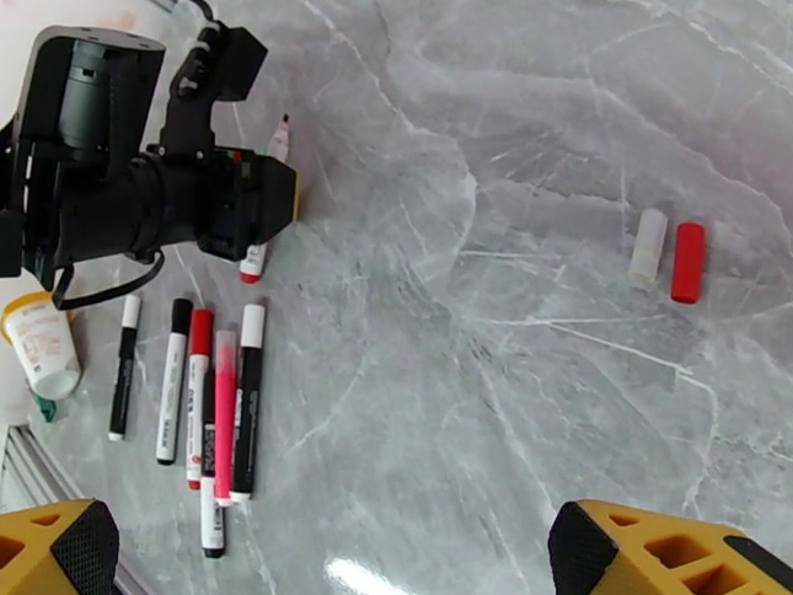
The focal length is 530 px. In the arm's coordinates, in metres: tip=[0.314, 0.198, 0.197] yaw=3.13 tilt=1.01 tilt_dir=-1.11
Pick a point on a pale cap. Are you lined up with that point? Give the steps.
Pale cap: at (648, 245)
Going straight down, the gripper lands at: (553, 487)
Offset right in the picture ~ 0.070 m
Offset up in the picture ~ 0.112 m
Picture right, in the arm's axes = (cos(yaw), sin(yaw)) = (cos(3.13), sin(3.13)) = (-1.000, 0.012)
Picture up, in the arm's axes = (-sin(yaw), cos(yaw)) = (-0.012, -1.000)
Move = offset right * picture right + offset up * picture up = 0.070 * (-1.000, 0.012) + 0.112 * (-0.012, -1.000) = (-0.071, -0.111) m
Target = tip + move = (0.314, 0.198) + (-0.071, -0.111) = (0.243, 0.087) m
Length of the move = sqrt((-0.071)**2 + (-0.111)**2) = 0.132 m
Lined up (within 0.02 m)? 0.132 >= 0.02, so no
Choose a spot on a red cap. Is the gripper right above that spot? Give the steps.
Red cap: at (689, 262)
Going straight down, the gripper lands at: (553, 487)
Offset right in the picture ~ 0.089 m
Offset up in the picture ~ 0.097 m
Picture right, in the arm's axes = (cos(yaw), sin(yaw)) = (cos(3.13), sin(3.13)) = (-1.000, 0.012)
Picture up, in the arm's axes = (-sin(yaw), cos(yaw)) = (-0.012, -1.000)
Move = offset right * picture right + offset up * picture up = 0.089 * (-1.000, 0.012) + 0.097 * (-0.012, -1.000) = (-0.090, -0.096) m
Target = tip + move = (0.314, 0.198) + (-0.090, -0.096) = (0.224, 0.102) m
Length of the move = sqrt((-0.090)**2 + (-0.096)**2) = 0.132 m
Lined up (within 0.02 m)? 0.132 >= 0.02, so no
